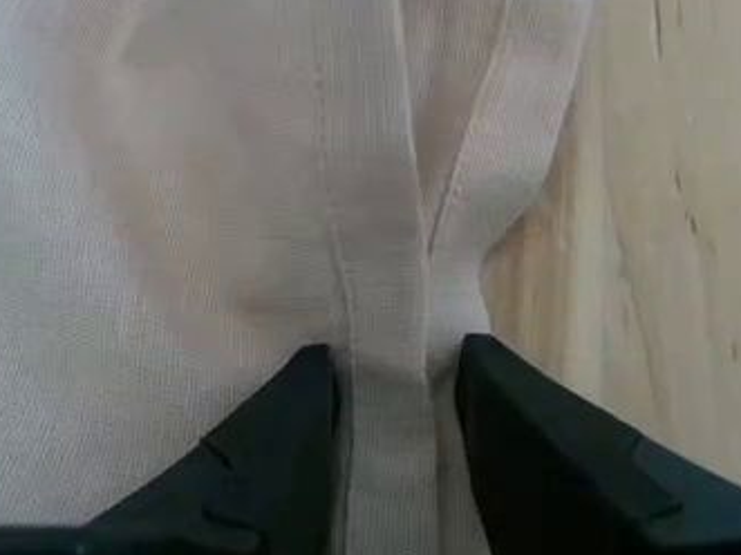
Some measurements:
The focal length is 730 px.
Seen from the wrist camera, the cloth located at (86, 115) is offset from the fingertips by 0.050 m to the left.
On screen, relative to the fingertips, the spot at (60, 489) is lower.
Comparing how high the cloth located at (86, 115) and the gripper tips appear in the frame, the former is higher.
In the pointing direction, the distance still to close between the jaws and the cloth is 0.021 m.
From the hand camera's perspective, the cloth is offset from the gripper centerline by 0.037 m up.
